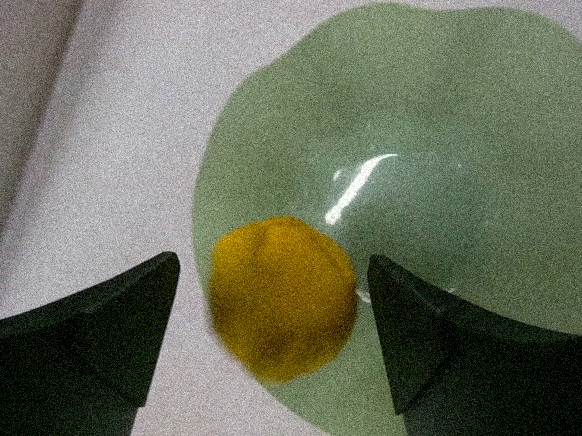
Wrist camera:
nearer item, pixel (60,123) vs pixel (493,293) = Pixel (493,293).
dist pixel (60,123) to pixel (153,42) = 0.141 m.
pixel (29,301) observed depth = 0.414 m.
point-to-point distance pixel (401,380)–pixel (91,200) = 0.338 m.
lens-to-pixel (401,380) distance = 0.107 m.
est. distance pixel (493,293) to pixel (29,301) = 0.472 m.
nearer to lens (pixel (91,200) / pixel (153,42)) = Pixel (153,42).
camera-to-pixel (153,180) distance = 0.312 m.
